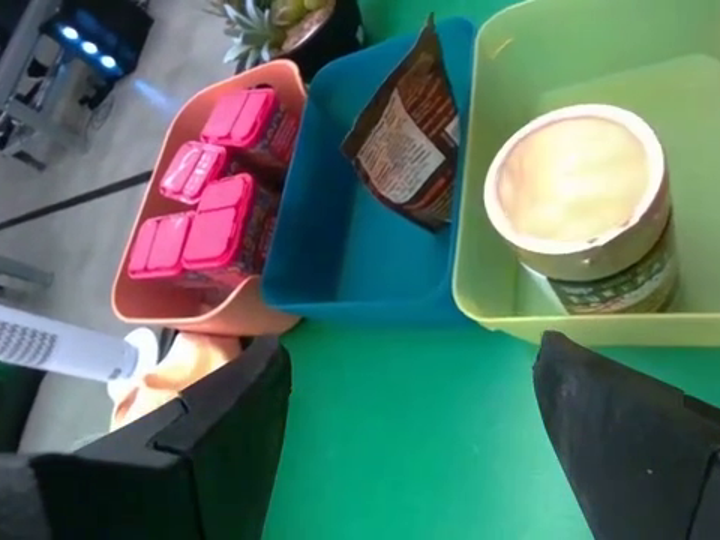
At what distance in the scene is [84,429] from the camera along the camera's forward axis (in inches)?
75.45

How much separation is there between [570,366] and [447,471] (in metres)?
0.197

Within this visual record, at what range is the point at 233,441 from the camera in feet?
0.233

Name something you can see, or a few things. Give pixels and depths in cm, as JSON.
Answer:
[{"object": "blue tray", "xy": [362, 278], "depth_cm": 34.3}, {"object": "dark packet", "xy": [407, 128], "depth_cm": 26.5}, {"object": "salmon tray", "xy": [138, 302], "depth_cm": 36.8}, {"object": "green tray", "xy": [632, 324], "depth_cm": 18.9}, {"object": "cream-topped cylinder", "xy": [578, 189], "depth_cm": 16.2}]

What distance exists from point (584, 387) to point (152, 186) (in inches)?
14.97

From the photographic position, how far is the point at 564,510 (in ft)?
0.736

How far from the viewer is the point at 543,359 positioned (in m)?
0.099

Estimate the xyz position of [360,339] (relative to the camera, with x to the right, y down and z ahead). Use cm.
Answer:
(0.1, 4.7, 32.6)

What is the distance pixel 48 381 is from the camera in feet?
7.245

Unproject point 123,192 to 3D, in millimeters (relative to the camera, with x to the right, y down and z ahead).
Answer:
(-1180, -386, 2433)

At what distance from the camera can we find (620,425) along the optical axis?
7.4cm

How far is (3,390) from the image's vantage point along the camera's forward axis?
7.087 feet

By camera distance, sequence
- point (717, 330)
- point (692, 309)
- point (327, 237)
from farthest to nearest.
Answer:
1. point (327, 237)
2. point (692, 309)
3. point (717, 330)

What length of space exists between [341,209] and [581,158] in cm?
21.4

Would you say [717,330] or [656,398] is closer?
[656,398]

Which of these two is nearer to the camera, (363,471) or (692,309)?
(692,309)

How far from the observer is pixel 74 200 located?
108.05 inches

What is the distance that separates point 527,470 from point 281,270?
0.588 feet
